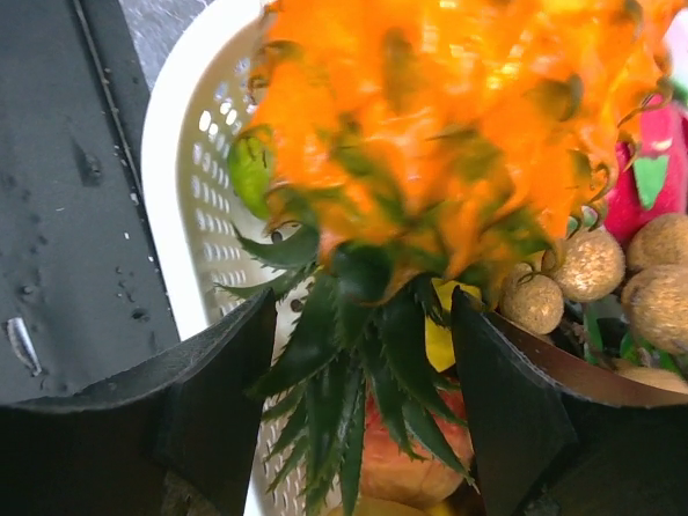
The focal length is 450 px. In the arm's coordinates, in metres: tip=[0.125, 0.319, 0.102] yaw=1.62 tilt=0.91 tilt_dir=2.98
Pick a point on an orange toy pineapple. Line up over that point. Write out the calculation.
Orange toy pineapple: pixel (452, 88)
Spot straight below the gripper: (362, 302)
Offset right in the picture ≈ -0.002 m
Offset up in the picture ≈ 0.046 m
Picture right, in the arm's axes = (cos(yaw), sin(yaw)) = (cos(1.62), sin(1.62)) = (-0.049, 0.999)
Picture up, in the arm's axes = (-sin(yaw), cos(yaw)) = (-0.999, -0.049)
Move = offset right × picture right + offset up × picture up = -0.002 × (-0.049, 0.999) + 0.046 × (-0.999, -0.049) = (-0.046, -0.004) m
Target = tip + move = (0.125, 0.319) + (-0.046, -0.004) = (0.079, 0.315) m
Length of the move = √((-0.046)² + (-0.004)²) = 0.046 m
Lined up before the move (within 0.02 m)? 0.046 ≥ 0.02, so no
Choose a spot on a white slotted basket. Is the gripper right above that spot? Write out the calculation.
White slotted basket: pixel (191, 181)
Spot straight below the gripper: (362, 302)
Offset right in the picture ≈ -0.055 m
Offset up in the picture ≈ 0.042 m
Picture right, in the arm's axes = (cos(yaw), sin(yaw)) = (cos(1.62), sin(1.62)) = (-0.049, 0.999)
Picture up, in the arm's axes = (-sin(yaw), cos(yaw)) = (-0.999, -0.049)
Move = offset right × picture right + offset up × picture up = -0.055 × (-0.049, 0.999) + 0.042 × (-0.999, -0.049) = (-0.039, -0.057) m
Target = tip + move = (0.125, 0.319) + (-0.039, -0.057) = (0.086, 0.262) m
Length of the move = √((-0.039)² + (-0.057)²) = 0.069 m
Lined up (within 0.02 m)? 0.069 ≥ 0.02, so no
